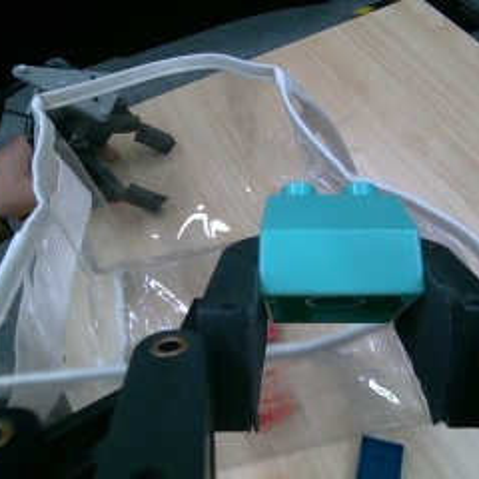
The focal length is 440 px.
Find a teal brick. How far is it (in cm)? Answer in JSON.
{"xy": [340, 258], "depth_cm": 8.9}
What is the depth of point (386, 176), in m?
0.463
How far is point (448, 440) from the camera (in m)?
0.332
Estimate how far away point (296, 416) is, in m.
0.344
